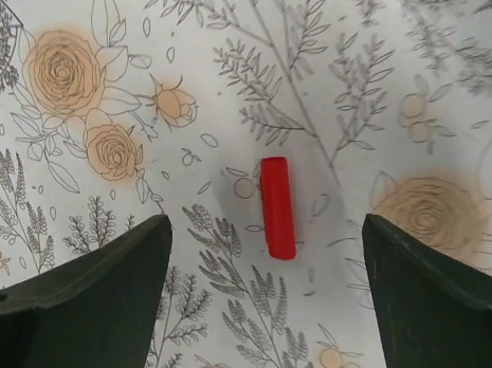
> Estimate depth: the red marker cap. No need to be exact.
I'd estimate 17 centimetres.
> Is the red marker cap within 2.5 centimetres of the gripper's line of approach?
Yes.
